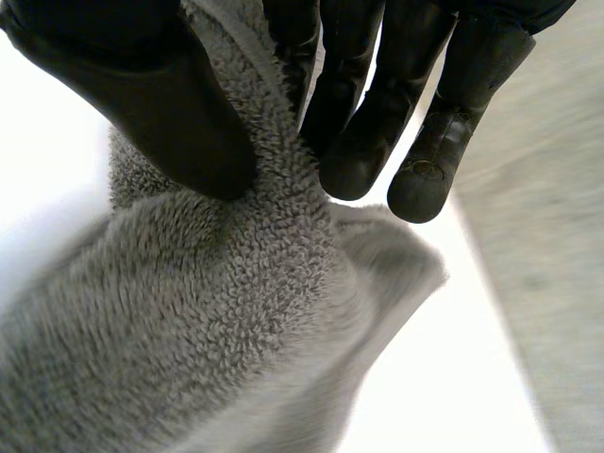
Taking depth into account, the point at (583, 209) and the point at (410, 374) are 15.5 inches apart.
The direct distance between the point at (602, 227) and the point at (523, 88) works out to 10.2 inches.
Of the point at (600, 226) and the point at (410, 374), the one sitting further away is the point at (600, 226).
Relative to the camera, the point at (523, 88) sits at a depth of 24.7 inches.
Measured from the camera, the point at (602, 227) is 21.6 inches away.
